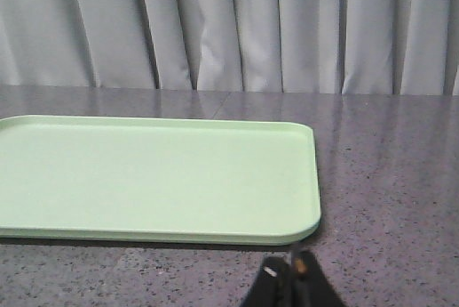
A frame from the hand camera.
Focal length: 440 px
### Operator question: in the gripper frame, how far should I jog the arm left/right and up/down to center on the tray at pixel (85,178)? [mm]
184 millimeters to the left, 79 millimeters down

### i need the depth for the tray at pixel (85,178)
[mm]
402 millimeters

